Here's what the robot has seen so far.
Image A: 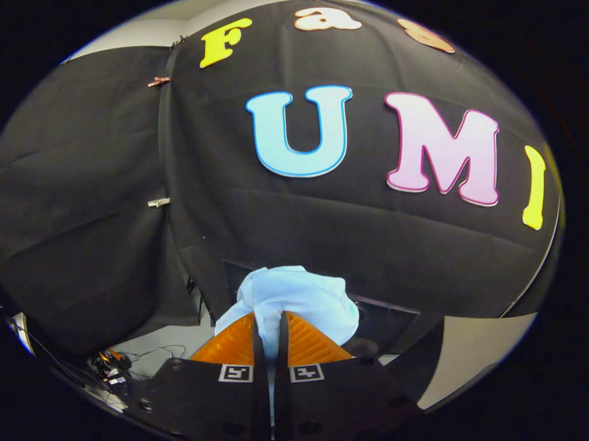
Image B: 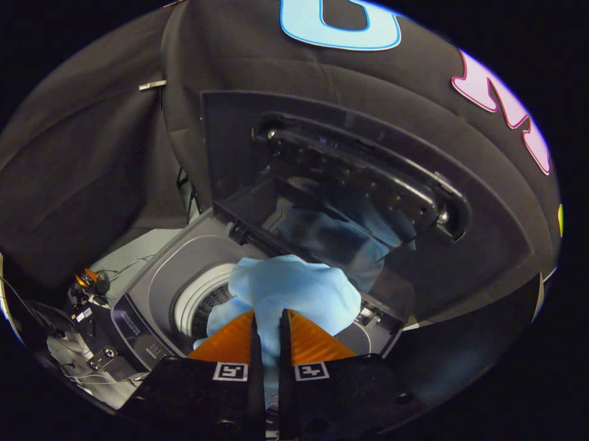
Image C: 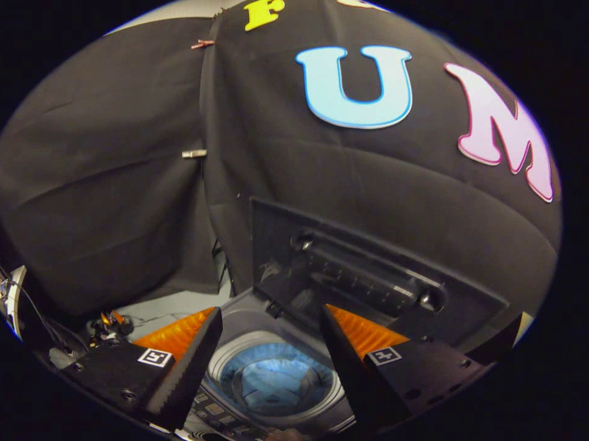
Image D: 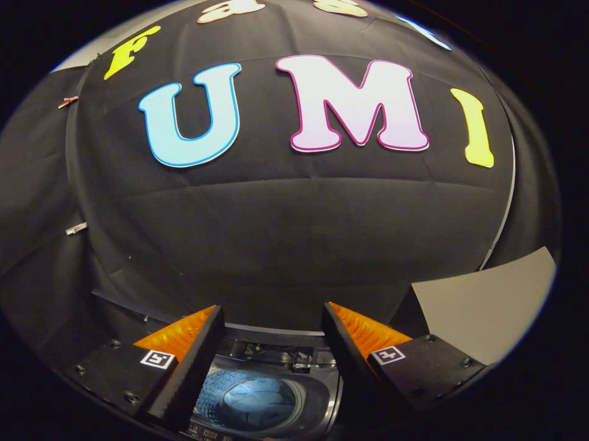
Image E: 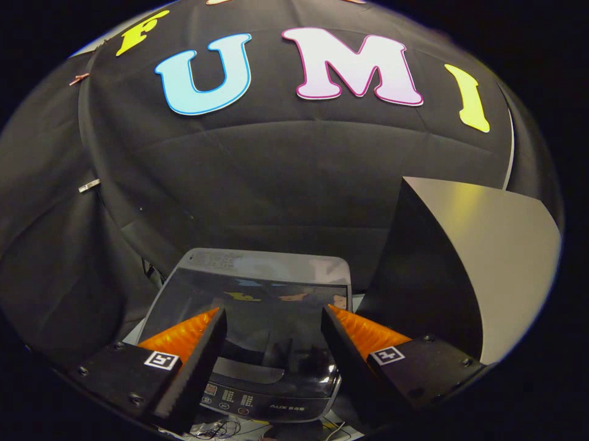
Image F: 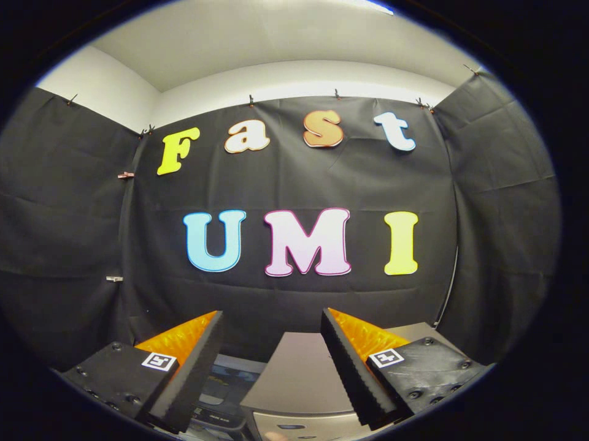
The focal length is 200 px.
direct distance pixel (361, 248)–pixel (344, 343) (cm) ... 72.2
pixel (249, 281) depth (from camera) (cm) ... 78.3
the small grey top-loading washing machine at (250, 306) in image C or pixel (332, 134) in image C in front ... small grey top-loading washing machine at (250, 306) in image C
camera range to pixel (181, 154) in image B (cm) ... 71.3
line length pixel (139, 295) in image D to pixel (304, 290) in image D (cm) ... 78.9
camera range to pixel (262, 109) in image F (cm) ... 95.9
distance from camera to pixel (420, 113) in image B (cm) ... 28.9
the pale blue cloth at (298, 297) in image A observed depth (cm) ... 14.1
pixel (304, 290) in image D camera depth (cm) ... 59.1
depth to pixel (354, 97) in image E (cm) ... 39.7
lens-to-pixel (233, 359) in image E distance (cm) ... 20.8
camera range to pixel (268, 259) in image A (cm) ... 73.8
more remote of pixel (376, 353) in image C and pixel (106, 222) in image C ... pixel (106, 222) in image C
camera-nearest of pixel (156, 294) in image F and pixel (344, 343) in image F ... pixel (344, 343) in image F
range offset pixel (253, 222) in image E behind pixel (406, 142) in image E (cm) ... 22.6
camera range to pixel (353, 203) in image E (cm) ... 58.5
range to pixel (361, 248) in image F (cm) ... 76.7
